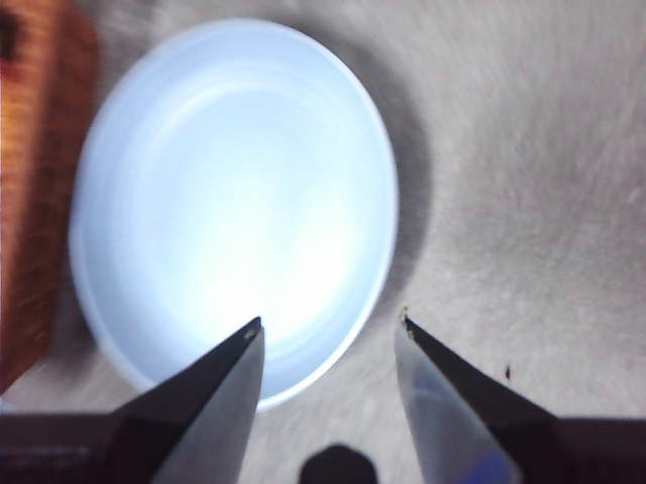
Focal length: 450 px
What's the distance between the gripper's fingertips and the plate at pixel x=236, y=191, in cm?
16.0

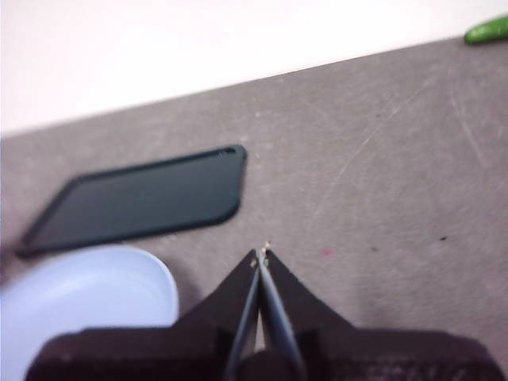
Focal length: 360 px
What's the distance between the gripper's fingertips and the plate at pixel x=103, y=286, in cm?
25.8

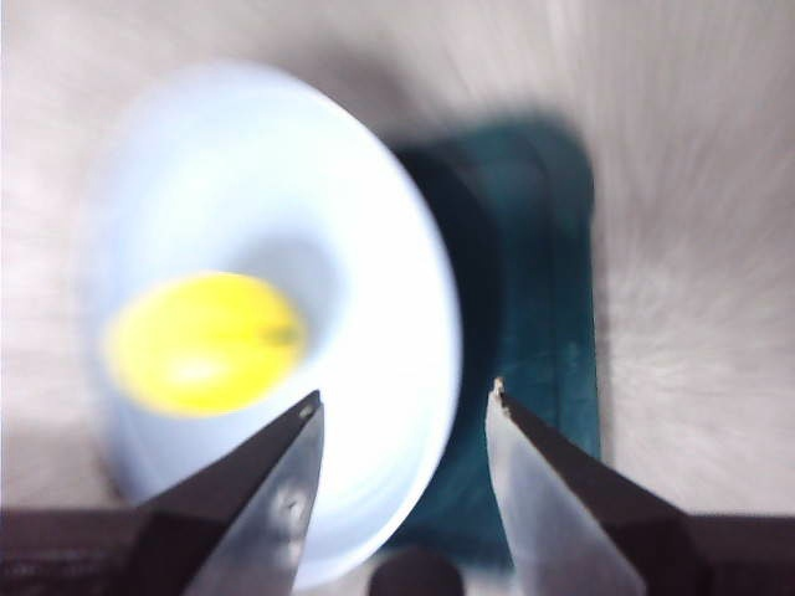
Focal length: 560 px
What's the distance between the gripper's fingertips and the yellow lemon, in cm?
10.0

